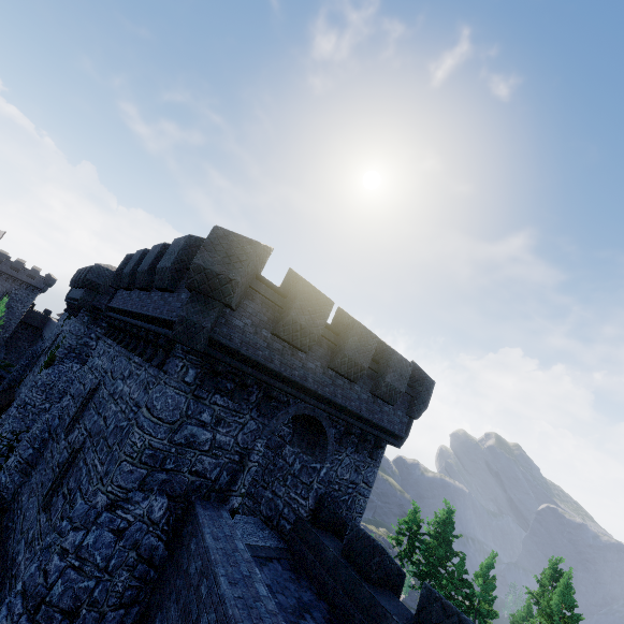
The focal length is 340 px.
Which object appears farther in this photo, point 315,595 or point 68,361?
point 68,361

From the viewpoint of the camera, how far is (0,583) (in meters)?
9.65

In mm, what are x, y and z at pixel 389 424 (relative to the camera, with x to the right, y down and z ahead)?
(3083, 4505, 13789)

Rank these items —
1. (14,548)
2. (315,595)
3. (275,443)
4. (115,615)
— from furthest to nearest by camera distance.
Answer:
1. (275,443)
2. (14,548)
3. (315,595)
4. (115,615)

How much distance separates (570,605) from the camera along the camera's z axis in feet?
109

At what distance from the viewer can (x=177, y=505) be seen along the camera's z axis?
8.99 m

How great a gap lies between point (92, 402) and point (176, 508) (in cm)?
558

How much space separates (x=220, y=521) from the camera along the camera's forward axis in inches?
336

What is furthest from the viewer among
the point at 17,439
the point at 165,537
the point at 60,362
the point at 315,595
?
the point at 60,362

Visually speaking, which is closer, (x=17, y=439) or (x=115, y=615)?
(x=115, y=615)

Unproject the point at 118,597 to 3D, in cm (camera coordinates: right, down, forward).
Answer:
(-421, 622, 762)

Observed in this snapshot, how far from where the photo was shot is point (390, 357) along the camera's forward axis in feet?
42.7

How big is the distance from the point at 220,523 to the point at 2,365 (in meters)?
55.4

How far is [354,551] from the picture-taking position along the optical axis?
31.4ft

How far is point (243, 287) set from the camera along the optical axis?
8.97 meters

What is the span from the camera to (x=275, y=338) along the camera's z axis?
33.0 ft

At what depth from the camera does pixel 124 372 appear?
451 inches

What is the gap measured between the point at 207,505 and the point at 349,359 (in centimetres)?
578

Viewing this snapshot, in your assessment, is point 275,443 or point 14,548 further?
point 275,443

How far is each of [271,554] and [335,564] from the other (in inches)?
83.1

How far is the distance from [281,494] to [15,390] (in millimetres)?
26516

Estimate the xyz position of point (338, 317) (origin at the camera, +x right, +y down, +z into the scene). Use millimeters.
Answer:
(953, 197, 12221)

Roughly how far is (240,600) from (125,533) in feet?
12.0
